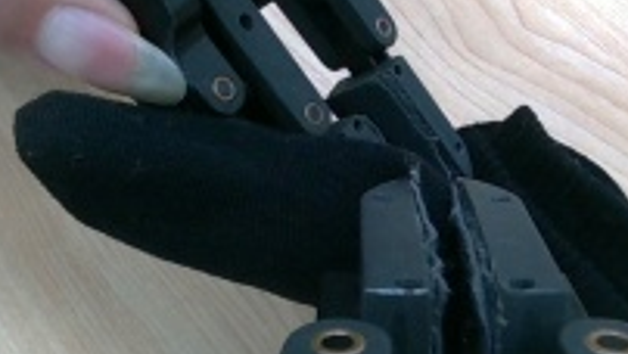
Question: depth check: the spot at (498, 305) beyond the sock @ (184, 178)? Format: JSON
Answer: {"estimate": false}

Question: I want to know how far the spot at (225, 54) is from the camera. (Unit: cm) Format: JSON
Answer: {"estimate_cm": 14.2}

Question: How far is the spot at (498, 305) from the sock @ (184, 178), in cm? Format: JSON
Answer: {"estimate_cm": 5.1}

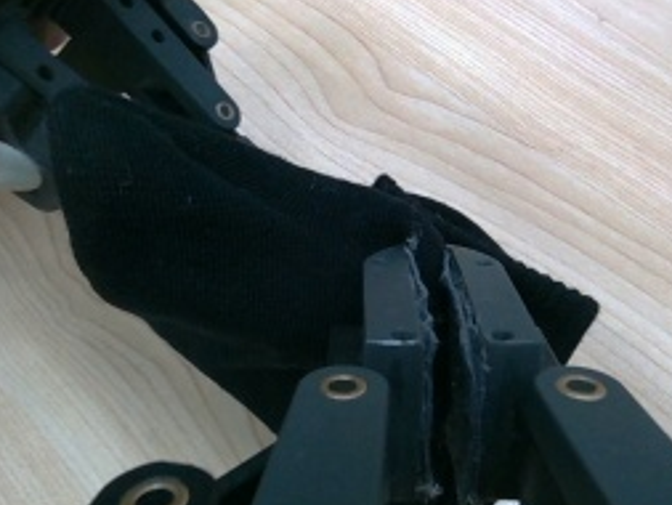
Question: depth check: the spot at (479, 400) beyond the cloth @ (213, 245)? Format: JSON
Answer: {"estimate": false}

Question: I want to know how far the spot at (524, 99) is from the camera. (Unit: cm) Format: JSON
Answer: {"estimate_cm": 21.8}

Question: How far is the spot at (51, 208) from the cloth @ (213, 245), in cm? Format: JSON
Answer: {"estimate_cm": 5.5}

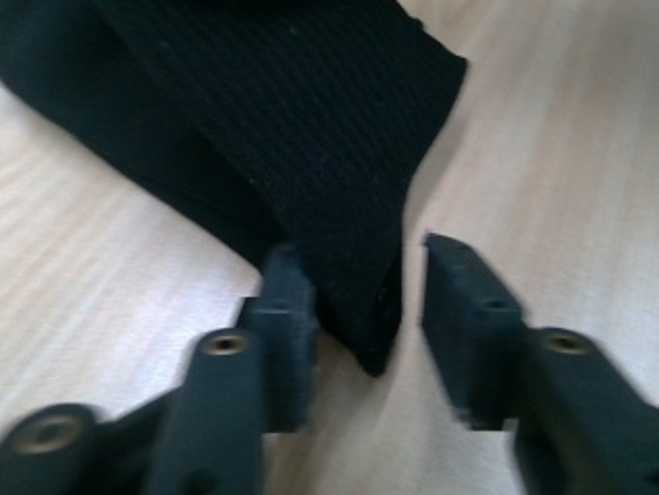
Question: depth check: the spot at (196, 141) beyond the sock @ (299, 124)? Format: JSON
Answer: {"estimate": true}

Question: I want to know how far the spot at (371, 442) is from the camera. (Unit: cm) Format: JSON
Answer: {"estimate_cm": 10.7}

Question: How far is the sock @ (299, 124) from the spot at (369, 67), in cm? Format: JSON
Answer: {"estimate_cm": 3.1}

